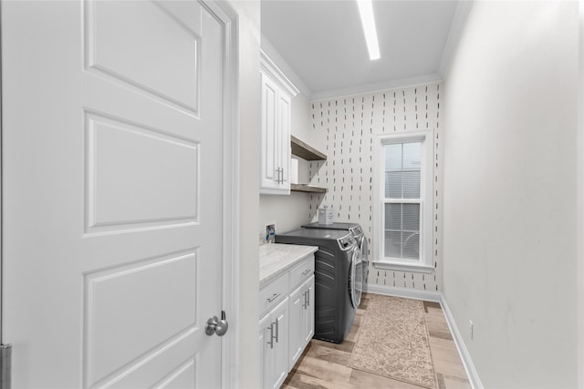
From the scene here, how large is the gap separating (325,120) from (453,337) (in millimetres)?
2967

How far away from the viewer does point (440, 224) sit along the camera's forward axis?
3387mm

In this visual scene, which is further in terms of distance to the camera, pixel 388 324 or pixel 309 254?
pixel 388 324

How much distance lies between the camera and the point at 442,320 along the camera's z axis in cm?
290

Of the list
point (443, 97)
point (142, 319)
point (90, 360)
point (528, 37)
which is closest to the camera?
point (90, 360)

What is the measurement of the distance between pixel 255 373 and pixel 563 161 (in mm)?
1496

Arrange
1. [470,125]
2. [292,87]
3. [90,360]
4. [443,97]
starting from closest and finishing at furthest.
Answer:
[90,360] < [470,125] < [292,87] < [443,97]

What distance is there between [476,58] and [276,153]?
1580mm

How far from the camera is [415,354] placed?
228 cm

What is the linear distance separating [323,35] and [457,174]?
1.79 metres

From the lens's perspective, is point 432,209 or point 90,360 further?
point 432,209

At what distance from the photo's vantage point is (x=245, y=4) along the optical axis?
120cm

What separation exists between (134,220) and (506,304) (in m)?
1.68

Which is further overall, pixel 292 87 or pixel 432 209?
pixel 432 209

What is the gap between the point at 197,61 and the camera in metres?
0.99

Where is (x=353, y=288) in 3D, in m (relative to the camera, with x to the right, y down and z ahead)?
(0.59, 0.89, 2.60)

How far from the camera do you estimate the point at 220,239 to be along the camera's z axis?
3.62 ft

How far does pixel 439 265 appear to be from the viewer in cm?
340

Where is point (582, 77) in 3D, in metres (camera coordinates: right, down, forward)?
(0.83, -0.33, 0.78)

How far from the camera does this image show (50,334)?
1.93ft

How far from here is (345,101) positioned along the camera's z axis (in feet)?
12.6

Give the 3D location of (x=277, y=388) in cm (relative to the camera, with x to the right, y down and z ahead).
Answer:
(-9, 124, 174)

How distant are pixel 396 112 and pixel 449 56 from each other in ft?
2.82
